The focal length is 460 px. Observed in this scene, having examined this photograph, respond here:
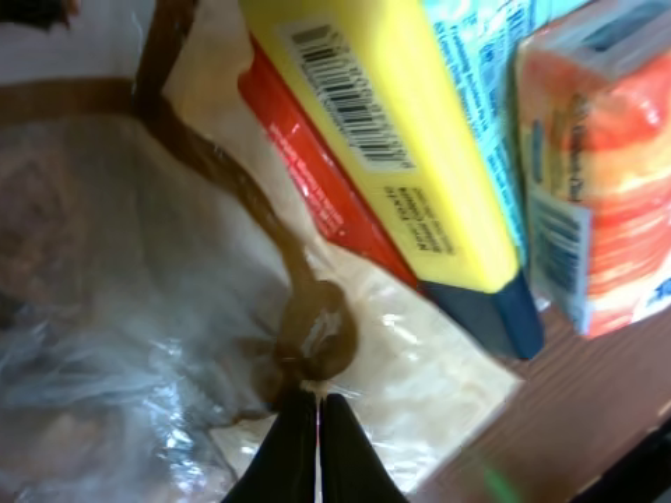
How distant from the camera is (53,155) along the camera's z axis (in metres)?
0.079

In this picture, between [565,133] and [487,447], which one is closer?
[565,133]

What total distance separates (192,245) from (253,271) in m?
0.015

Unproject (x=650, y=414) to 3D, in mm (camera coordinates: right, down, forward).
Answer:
(207, 107, 301)

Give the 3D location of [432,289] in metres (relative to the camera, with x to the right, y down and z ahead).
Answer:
(0.023, 0.009, 0.106)

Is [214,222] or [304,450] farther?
[214,222]

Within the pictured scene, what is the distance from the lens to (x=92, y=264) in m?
0.090

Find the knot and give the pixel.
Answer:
(316, 329)

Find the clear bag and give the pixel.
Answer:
(48, 280)

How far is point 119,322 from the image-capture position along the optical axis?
97 mm

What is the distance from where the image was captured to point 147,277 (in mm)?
96

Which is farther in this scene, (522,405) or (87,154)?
(522,405)

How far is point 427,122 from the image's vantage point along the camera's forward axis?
0.068 meters

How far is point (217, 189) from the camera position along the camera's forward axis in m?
0.093

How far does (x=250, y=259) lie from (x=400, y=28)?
0.194ft

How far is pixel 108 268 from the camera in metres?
0.092

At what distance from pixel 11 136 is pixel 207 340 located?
0.186 ft

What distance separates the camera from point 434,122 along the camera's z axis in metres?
0.069

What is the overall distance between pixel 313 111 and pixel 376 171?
1.5 cm
